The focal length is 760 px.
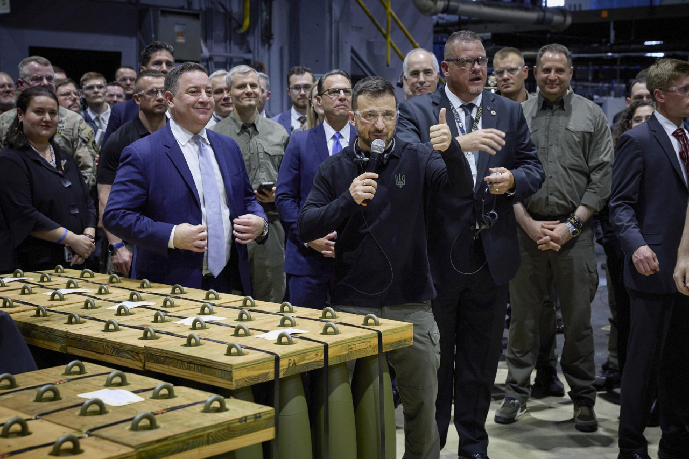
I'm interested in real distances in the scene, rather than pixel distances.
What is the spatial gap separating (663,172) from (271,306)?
6.04 ft

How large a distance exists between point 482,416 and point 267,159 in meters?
2.19

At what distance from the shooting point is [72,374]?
2.14 m

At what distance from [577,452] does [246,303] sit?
1.93 meters

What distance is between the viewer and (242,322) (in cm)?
255

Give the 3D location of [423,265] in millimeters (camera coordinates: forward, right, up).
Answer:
(2988, 312, -142)

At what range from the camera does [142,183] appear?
336 cm

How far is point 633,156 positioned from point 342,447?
76.2 inches

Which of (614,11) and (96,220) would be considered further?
(614,11)

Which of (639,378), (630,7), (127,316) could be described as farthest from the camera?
(630,7)

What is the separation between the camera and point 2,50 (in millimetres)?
8234

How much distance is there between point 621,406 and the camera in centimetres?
340

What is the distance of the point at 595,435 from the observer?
396 centimetres

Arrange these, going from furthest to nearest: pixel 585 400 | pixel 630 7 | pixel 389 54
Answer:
pixel 630 7, pixel 389 54, pixel 585 400

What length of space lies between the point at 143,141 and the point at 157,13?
19.2 ft

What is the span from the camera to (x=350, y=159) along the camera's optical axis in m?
3.01

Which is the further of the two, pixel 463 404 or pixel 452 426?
pixel 452 426

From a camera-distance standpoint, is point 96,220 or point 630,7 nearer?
point 96,220

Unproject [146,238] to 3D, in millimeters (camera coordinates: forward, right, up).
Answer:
(3227, -842, -39)

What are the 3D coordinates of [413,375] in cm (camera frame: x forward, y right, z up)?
(290, 26, -56)

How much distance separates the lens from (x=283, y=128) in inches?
197

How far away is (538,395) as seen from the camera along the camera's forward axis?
15.2ft

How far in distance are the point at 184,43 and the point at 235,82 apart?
13.7ft
